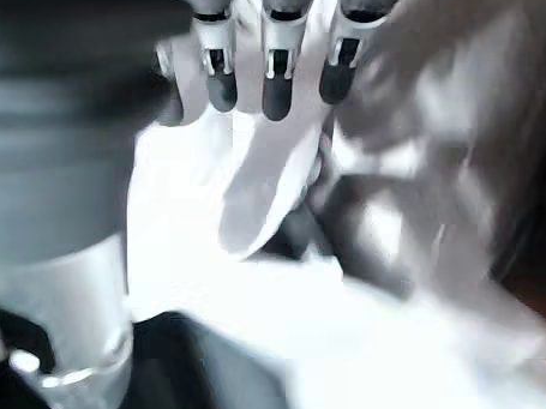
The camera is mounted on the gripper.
Is point <141, 20> further back in the scene than point <67, 376>? Return a boolean.
false
Is point <540, 290> further back in the scene than point <69, 186>? Return a boolean.
true
Is point <520, 4> further back in the scene than point <364, 23>? Return a boolean.
true
Tell me how far into the scene point <70, 253> sits, measured from the camera. I need it in centimetres. No need to be exact. Say it as you would aloud.
seven centimetres
What's the 3D distance point <364, 23> to point <540, 290>, in centimetres? No need to be exact. Say it as you would aloud.
nineteen centimetres
Please estimate how far point <70, 253> lies from point <141, 20>. I need it in centimetres. No need to be exact. Say it as you would aloud.
four centimetres
